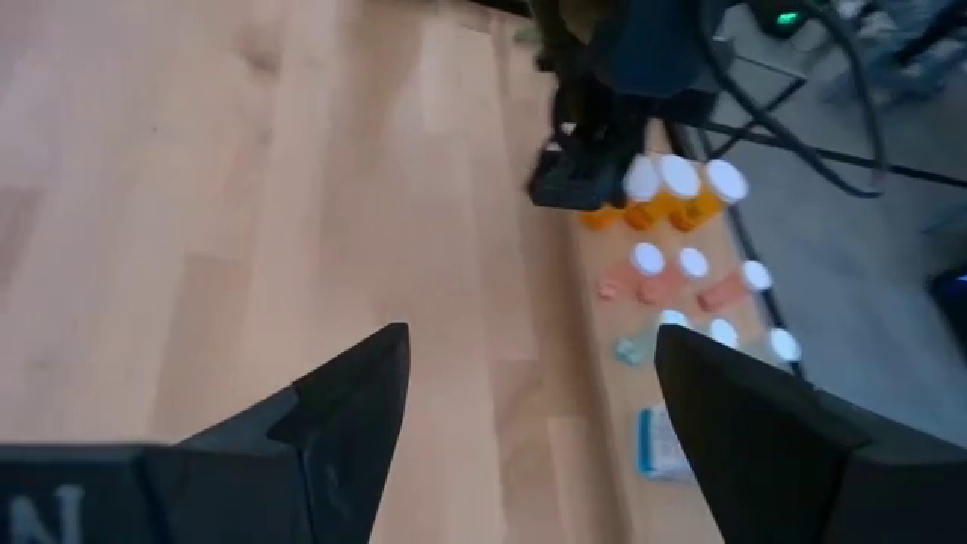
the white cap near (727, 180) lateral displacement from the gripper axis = Right 218 mm
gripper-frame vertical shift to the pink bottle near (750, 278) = Down 96 mm
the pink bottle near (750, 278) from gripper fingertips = 378 mm
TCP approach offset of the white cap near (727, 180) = 364 mm
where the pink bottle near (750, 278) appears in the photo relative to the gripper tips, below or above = Above
